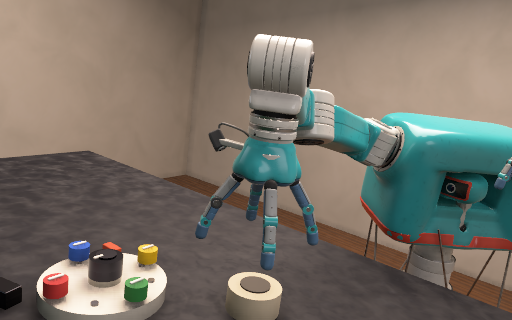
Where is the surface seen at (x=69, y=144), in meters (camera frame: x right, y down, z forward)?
(-1.423, -0.118, 3.212)

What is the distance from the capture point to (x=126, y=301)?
673 mm

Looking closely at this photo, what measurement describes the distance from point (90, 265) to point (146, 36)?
124.20 inches

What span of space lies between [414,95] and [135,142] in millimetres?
2316

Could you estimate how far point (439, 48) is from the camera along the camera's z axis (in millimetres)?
2758

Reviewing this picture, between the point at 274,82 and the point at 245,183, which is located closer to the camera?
the point at 274,82

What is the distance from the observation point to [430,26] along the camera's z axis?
9.113 feet

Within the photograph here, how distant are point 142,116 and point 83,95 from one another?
594 millimetres

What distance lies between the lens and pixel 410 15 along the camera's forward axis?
284.6 centimetres

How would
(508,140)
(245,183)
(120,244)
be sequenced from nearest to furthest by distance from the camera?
(120,244) < (508,140) < (245,183)

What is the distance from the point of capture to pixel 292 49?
467 mm

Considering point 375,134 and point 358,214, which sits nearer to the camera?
point 375,134

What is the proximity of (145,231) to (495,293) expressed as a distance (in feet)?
7.977

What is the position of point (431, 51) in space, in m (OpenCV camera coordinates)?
(1.163, -0.719, 2.789)

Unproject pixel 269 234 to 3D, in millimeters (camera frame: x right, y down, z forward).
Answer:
(15, 83, 471)

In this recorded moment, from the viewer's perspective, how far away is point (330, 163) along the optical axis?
3.312 meters

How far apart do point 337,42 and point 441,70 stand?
0.791 m

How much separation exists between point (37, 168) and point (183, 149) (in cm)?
281.0

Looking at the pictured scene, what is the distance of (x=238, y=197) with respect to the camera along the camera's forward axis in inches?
149.16

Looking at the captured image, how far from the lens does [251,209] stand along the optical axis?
60.3 centimetres

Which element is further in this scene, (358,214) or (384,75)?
(358,214)

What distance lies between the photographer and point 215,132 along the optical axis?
0.563 meters

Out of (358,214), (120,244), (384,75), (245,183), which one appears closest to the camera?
(120,244)
